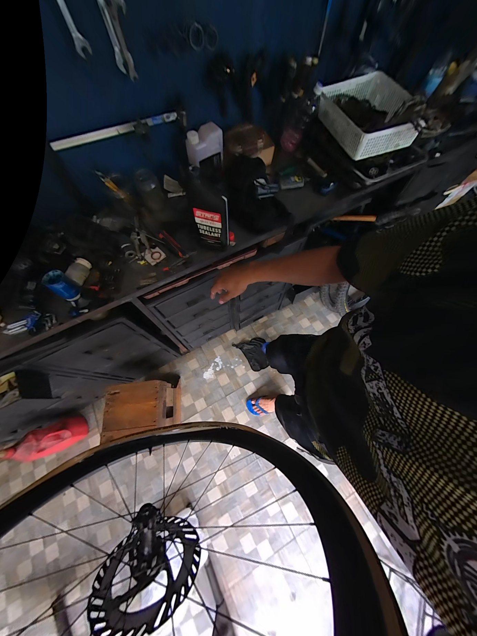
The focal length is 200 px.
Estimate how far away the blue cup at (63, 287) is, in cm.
61.4
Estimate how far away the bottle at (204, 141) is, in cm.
73.0
